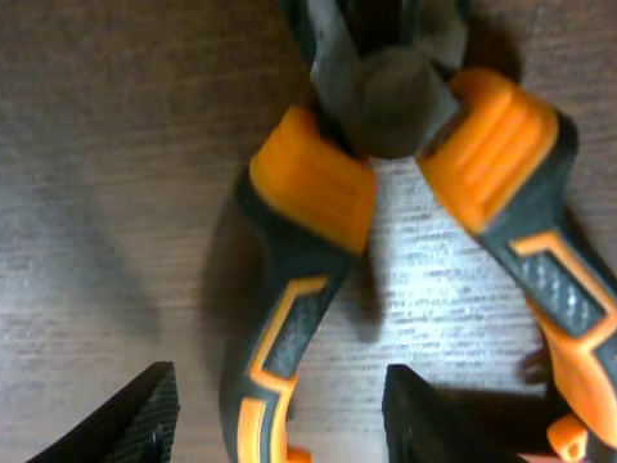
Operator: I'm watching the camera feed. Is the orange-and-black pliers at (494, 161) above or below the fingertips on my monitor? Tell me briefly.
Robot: In the picture, the orange-and-black pliers at (494, 161) is above the fingertips.
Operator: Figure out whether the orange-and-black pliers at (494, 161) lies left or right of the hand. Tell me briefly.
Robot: Right for the orange-and-black pliers at (494, 161).
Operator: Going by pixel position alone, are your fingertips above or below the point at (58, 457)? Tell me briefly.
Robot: In the photo, the fingertips are above the point at (58, 457).
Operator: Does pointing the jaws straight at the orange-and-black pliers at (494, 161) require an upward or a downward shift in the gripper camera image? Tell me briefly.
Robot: Shift up.
